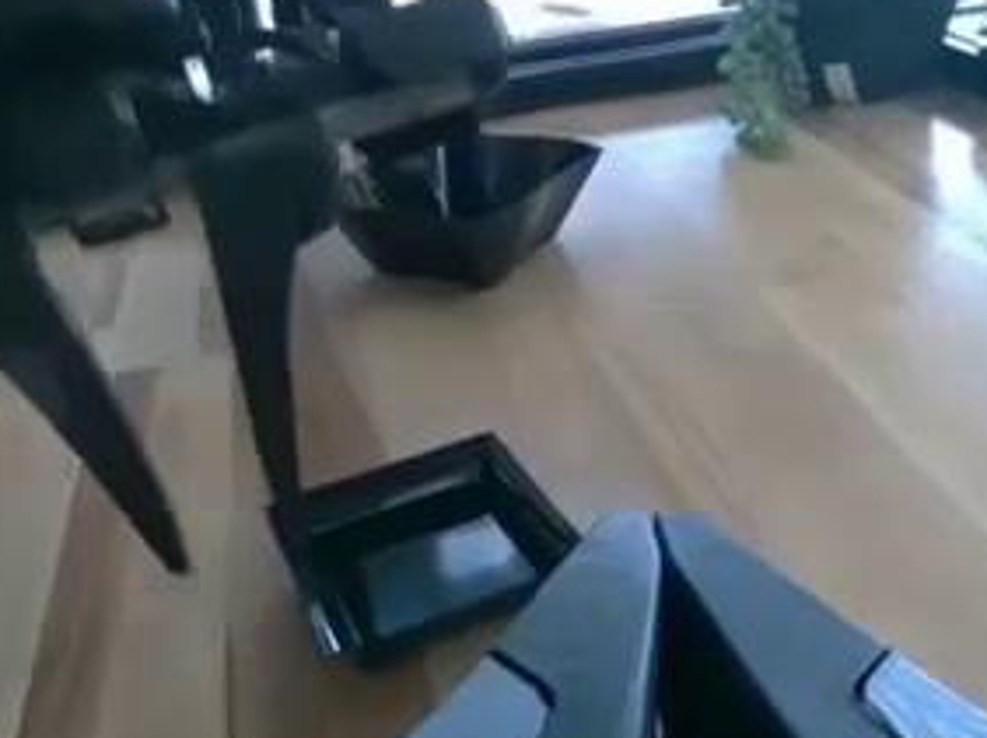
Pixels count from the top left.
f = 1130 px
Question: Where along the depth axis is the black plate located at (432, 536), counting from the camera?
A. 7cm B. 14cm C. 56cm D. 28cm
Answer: D. 28cm

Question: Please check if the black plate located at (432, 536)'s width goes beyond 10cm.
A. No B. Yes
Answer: A. No

